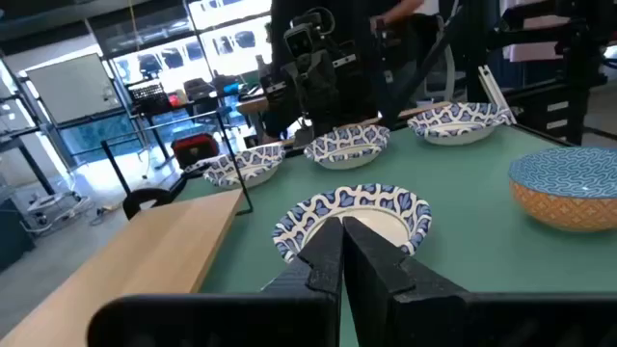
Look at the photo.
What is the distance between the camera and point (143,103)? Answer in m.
3.19m
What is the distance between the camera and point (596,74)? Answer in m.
0.71m
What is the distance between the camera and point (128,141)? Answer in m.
3.48m
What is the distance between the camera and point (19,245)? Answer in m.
2.74m
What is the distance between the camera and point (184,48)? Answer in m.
3.30m
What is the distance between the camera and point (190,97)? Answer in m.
3.16m
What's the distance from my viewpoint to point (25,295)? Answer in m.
2.05m
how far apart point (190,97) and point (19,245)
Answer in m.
2.00m
